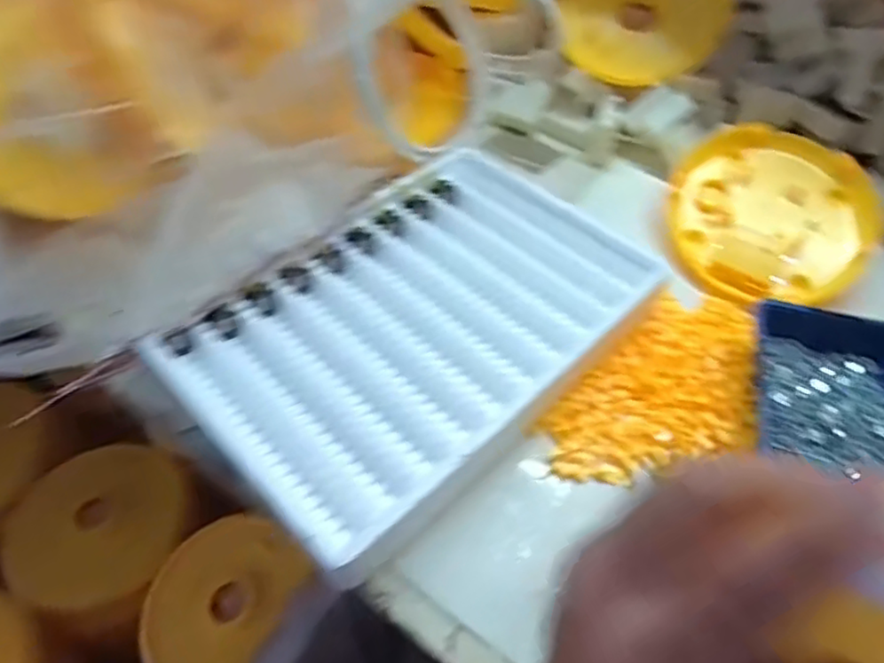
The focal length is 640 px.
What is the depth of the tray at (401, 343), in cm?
49.9
